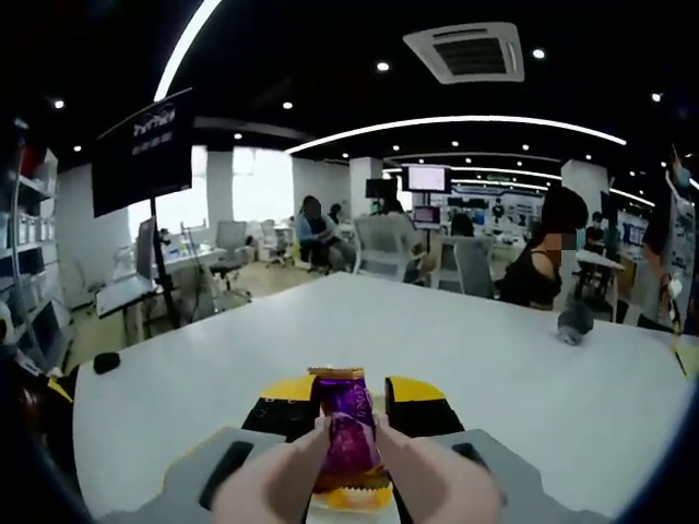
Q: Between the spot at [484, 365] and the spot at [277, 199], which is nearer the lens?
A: The spot at [484, 365]
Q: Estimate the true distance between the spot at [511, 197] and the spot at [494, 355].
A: 5.83 m
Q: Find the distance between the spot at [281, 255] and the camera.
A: 4.36 m
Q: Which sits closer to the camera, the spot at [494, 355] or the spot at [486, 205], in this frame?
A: The spot at [494, 355]
